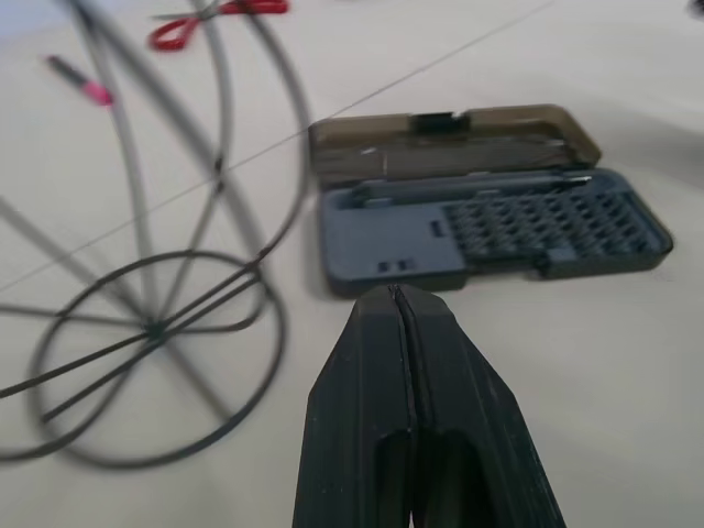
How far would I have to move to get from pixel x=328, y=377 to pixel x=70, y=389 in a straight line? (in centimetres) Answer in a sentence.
The vector from pixel x=328, y=377 to pixel x=70, y=389 has a length of 19.0 centimetres.
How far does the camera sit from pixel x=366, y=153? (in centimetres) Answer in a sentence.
The depth of pixel x=366, y=153 is 32.0 centimetres.
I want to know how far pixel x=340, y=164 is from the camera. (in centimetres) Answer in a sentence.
The camera is separated from pixel x=340, y=164 by 31.3 centimetres.
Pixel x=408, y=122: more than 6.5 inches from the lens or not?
yes
